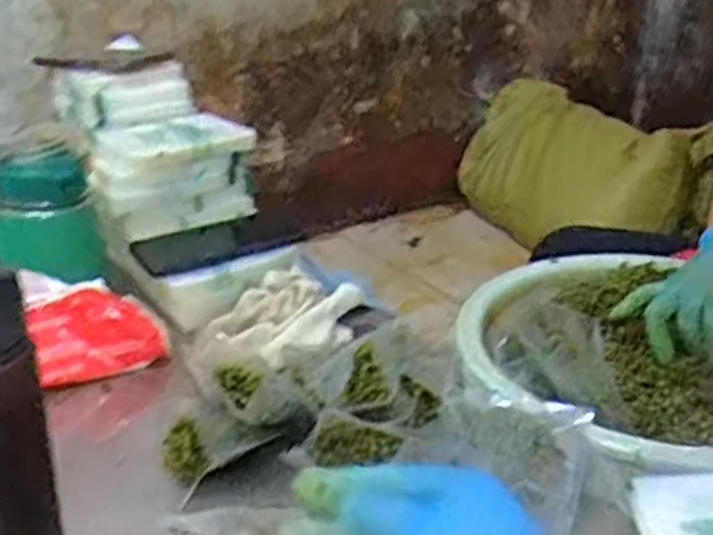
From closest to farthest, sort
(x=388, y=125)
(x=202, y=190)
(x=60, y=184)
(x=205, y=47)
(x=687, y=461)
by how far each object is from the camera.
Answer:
(x=687, y=461), (x=60, y=184), (x=202, y=190), (x=205, y=47), (x=388, y=125)

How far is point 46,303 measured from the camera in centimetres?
77.8

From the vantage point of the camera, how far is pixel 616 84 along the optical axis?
261.0cm

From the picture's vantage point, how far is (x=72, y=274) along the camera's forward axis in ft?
2.907

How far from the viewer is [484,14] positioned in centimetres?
223.0

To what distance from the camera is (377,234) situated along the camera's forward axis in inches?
80.28

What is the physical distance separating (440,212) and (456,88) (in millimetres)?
312

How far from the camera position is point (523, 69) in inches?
100.01

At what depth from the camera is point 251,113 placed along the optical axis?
6.662ft

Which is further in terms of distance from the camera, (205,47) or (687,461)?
(205,47)

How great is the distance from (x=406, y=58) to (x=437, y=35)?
85 mm

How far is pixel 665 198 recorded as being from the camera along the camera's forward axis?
222.1cm

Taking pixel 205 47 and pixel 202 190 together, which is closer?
pixel 202 190

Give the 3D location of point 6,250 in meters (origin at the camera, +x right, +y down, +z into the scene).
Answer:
(-0.327, -0.016, 0.859)

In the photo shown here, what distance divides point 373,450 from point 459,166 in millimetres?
1760

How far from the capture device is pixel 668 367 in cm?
81.0

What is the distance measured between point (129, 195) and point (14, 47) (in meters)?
0.962

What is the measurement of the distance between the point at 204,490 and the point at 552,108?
1703 millimetres

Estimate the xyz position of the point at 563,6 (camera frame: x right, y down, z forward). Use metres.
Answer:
(0.474, -0.597, 2.039)

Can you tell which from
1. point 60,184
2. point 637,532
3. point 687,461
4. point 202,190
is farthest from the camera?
point 202,190

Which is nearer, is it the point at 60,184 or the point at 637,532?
the point at 637,532

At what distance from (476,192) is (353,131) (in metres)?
0.467

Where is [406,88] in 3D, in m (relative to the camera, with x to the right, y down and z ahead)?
(0.117, -0.418, 2.097)
